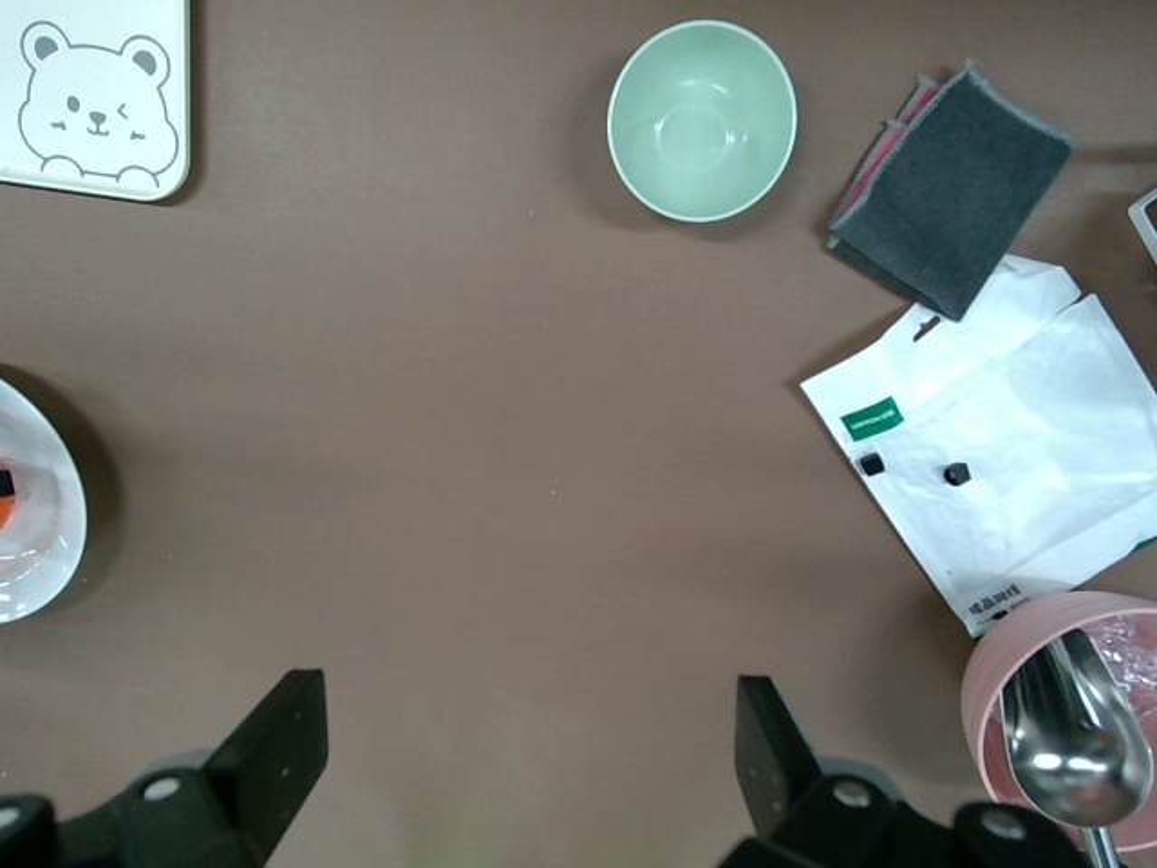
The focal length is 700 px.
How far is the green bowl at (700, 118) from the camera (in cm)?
45.1
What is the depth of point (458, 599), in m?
0.587
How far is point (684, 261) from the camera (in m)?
0.516
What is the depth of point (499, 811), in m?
0.636
